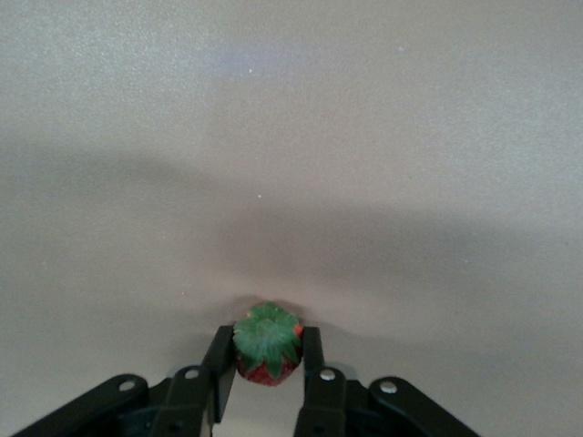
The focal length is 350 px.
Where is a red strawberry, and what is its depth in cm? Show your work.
Position in the image: (268, 336)
Edge pixels: (264, 384), (270, 302)
Span in pixels = √((270 − 264)² + (384 − 302)²) = 82 px
Physical span ≈ 3.4 cm
Distance = focal length × physical span / span in pixels = 350 × 3.4 / 82 = 14.5 cm
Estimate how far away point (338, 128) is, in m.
0.146
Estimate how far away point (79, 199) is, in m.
0.149
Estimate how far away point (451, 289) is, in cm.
16.2
